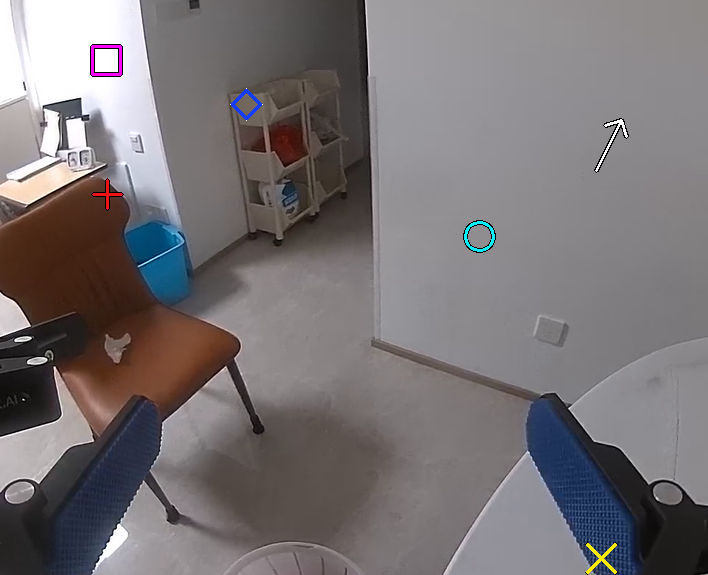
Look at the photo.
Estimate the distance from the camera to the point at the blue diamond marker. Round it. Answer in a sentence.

From the viewpoint of this photo, the point at the blue diamond marker is 2.1 m away.

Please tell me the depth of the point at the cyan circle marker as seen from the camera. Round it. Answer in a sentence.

The camera sees the point at the cyan circle marker at a depth of 1.3 m.

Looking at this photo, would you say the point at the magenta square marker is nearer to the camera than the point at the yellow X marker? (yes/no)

No.

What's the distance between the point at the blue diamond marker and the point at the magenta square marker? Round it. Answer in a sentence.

Taking depth into account, the point at the blue diamond marker and the point at the magenta square marker are 0.8 m apart.

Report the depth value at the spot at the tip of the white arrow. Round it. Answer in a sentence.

From the lens, the spot at the tip of the white arrow is about 0.9 m away.

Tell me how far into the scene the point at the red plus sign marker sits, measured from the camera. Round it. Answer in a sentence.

The range from the camera to the point at the red plus sign marker is 1.2 m.

